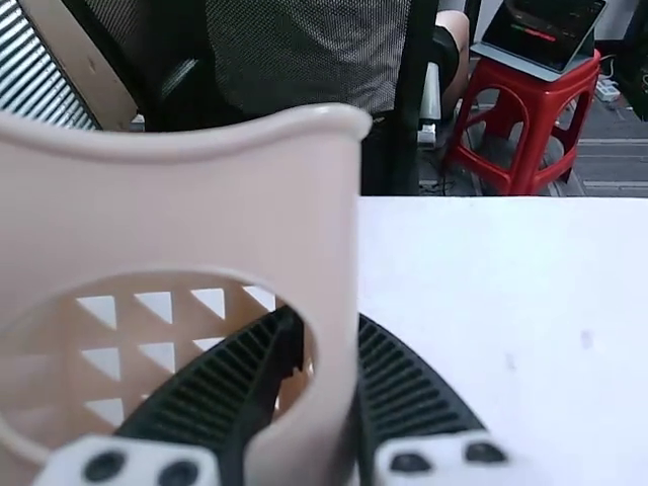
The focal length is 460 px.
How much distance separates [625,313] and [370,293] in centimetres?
20.7

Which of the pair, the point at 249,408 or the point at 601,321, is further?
the point at 601,321

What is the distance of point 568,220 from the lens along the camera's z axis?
44.1 centimetres

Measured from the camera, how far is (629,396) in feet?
1.100

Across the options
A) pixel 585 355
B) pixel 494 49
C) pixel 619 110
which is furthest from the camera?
pixel 619 110

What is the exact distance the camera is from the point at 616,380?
34.3 cm

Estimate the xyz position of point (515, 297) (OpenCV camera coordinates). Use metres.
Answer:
(0.169, 0.052, 0.394)

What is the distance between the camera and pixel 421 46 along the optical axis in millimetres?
529

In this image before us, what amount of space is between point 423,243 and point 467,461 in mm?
372

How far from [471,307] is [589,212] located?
16.5 cm

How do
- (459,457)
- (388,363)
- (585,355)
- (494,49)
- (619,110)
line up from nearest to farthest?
(459,457) < (388,363) < (585,355) < (494,49) < (619,110)

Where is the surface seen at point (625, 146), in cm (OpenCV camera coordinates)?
(103.6, -30.5, 155.7)

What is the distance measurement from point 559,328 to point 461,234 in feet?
0.386

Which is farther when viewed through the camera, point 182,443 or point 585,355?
point 585,355

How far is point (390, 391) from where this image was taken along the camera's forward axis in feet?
0.311

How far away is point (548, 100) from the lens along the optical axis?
1088 millimetres

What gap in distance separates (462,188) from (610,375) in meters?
1.057

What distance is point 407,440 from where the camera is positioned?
80 millimetres

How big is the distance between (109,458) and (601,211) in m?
0.484

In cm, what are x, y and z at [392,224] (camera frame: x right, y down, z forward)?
(7.4, -1.2, 45.7)

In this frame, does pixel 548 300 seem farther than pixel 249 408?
Yes

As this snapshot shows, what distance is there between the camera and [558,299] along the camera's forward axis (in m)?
0.389

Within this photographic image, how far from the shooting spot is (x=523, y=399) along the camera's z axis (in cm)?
34.0
